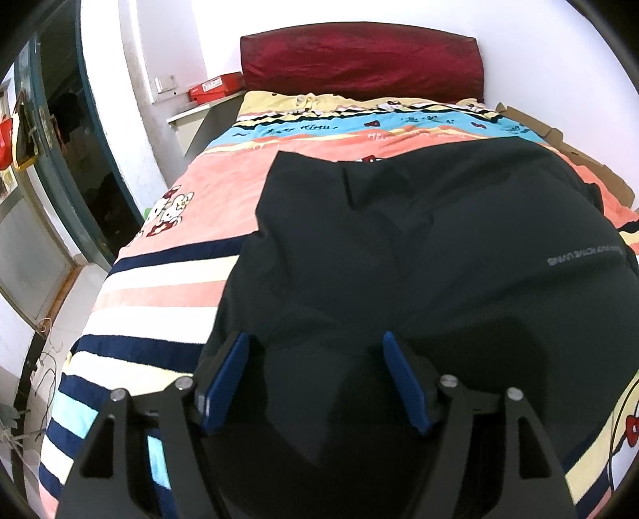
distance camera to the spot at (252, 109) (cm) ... 105.3
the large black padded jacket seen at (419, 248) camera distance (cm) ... 14.1
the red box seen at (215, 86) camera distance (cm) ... 93.9
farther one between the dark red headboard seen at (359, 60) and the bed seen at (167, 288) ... dark red headboard
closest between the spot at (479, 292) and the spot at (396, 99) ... spot at (479, 292)
